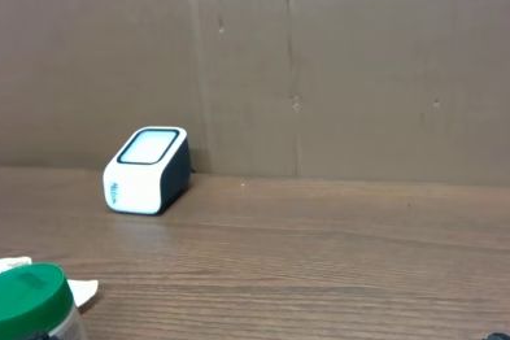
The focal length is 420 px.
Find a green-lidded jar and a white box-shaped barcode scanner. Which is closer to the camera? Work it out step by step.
Green-lidded jar: at (17, 305), depth: about 27.8 cm
White box-shaped barcode scanner: at (147, 173), depth: about 55.3 cm
Compare the depths: 27.8 < 55.3
Closer: green-lidded jar
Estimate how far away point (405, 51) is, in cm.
54.0
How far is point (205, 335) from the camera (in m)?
0.360
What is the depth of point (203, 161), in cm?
69.4
